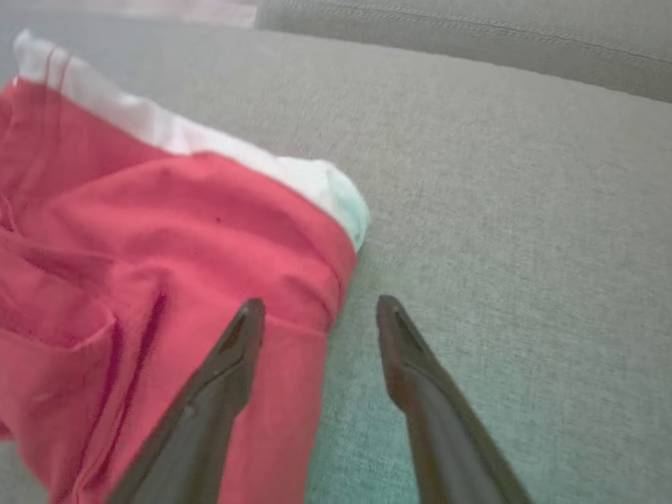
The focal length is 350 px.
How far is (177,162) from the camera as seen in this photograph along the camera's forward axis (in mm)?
134

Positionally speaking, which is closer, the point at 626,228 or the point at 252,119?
the point at 626,228

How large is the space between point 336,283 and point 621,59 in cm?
41.5

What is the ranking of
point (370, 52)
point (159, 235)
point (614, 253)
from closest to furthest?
point (159, 235) < point (614, 253) < point (370, 52)

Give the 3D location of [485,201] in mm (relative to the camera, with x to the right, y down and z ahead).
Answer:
(77, -26, 185)

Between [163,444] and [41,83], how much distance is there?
0.147m

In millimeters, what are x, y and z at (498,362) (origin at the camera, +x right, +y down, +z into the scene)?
(67, 46, 142)

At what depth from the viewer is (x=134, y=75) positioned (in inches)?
9.73

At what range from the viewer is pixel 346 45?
0.294 metres

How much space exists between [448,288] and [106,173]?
0.512 feet

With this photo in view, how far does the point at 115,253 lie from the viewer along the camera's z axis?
0.417ft

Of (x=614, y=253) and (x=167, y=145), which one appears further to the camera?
(x=614, y=253)

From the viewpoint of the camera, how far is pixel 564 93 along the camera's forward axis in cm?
25.7

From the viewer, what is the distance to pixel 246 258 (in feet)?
0.406

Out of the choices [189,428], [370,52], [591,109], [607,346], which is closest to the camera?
[189,428]

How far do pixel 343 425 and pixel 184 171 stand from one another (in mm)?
116

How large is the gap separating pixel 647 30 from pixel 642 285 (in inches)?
13.60

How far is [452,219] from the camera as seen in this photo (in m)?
0.178

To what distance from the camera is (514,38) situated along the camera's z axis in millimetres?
369

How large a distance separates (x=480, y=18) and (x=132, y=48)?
33.2 cm

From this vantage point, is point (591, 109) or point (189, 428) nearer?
point (189, 428)

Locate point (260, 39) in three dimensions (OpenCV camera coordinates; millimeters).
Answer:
(-61, -172, 287)

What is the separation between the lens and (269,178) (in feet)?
0.430
